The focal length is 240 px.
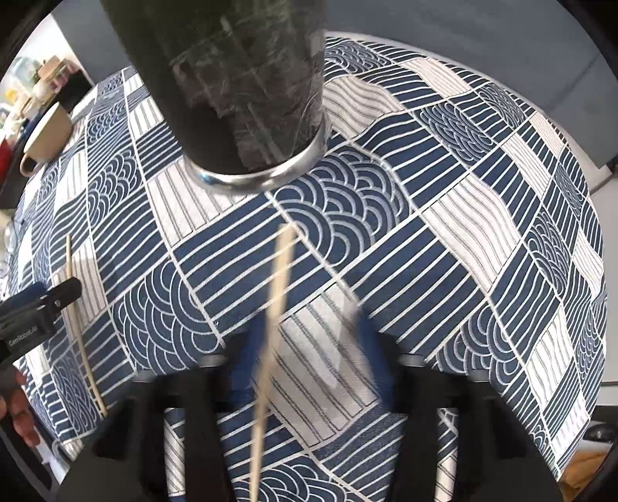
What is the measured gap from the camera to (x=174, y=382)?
0.067m

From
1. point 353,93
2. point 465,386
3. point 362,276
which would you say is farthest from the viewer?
point 353,93

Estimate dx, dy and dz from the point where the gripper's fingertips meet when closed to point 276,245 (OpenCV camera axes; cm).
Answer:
(-2.0, -4.4, 0.8)

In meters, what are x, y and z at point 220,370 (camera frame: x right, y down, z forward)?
(-0.032, 0.042, 0.076)

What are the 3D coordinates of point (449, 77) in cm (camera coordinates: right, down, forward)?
(17.8, -22.7, 19.3)

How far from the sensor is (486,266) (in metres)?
0.131

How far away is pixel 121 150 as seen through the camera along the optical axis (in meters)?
0.170

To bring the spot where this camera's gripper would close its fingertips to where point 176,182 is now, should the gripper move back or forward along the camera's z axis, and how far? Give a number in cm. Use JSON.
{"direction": "forward", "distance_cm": 2.4}

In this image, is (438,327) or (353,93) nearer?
(438,327)

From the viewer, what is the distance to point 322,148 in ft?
0.508

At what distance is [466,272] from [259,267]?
13.2cm

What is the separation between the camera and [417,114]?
16.9cm

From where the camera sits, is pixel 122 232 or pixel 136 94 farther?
pixel 136 94

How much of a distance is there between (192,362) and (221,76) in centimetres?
14.7

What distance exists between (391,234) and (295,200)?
2.49 inches

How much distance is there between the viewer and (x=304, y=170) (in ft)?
0.493

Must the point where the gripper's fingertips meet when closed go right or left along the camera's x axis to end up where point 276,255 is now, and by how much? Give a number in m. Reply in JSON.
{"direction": "left", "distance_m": 0.019}

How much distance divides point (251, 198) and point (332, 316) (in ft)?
0.291

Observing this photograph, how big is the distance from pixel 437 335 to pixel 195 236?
0.533 feet

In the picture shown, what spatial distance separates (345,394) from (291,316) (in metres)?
0.054

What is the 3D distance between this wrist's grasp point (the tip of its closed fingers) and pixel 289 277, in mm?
28

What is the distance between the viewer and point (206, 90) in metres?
0.072

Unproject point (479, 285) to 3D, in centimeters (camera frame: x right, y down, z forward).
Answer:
(11.5, 1.9, 12.8)

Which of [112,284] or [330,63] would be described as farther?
[330,63]

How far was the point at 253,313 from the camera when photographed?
127mm

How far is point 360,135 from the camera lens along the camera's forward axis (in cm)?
16.1

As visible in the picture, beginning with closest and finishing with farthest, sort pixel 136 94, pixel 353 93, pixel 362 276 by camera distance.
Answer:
pixel 362 276, pixel 353 93, pixel 136 94
